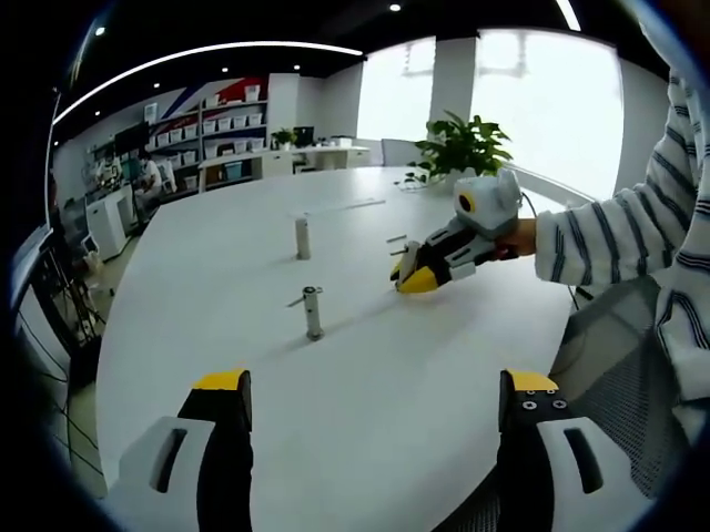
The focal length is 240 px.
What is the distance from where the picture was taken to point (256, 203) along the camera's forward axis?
64.0 cm

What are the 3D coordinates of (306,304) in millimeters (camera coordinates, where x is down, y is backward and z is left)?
(32, -215, 62)

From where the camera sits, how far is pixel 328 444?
0.15 metres

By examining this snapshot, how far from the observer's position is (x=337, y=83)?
380.9 cm

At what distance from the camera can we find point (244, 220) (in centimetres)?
52.0

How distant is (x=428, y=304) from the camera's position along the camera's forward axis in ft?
1.01

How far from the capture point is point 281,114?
394.3cm

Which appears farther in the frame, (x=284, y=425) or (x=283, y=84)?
(x=283, y=84)

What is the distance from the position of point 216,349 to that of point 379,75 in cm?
441.0

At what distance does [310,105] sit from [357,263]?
5621 mm

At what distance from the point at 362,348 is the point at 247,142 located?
5101mm

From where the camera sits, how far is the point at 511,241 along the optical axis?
0.884 ft

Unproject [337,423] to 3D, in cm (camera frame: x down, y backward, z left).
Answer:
(12.9, -16.6, 2.9)

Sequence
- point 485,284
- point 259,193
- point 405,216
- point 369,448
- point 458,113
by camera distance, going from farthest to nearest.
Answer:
point 458,113, point 259,193, point 405,216, point 485,284, point 369,448

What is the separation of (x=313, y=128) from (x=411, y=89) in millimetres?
1641

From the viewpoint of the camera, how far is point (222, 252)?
383 mm

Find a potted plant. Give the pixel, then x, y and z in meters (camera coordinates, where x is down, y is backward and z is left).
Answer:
(466, 145), at (-0.482, -0.761, -0.365)

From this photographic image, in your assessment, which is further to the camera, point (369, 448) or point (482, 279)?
point (482, 279)
